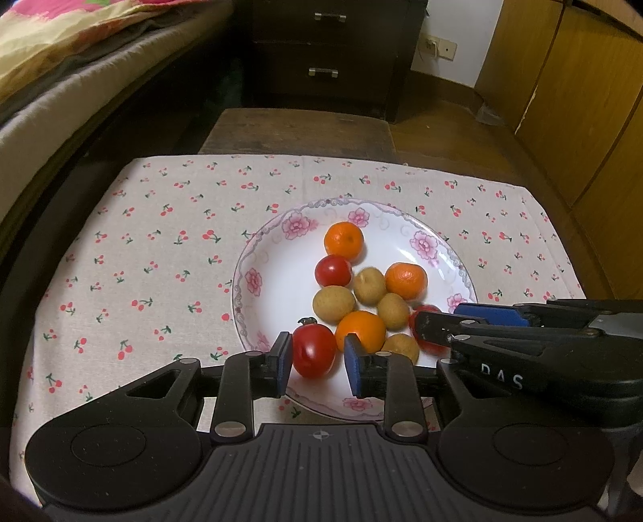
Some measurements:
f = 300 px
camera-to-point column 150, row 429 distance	54 millimetres
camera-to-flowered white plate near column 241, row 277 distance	208 millimetres
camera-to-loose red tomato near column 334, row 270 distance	224 millimetres
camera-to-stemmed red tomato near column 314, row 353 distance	181 millimetres
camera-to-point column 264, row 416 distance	184 millimetres
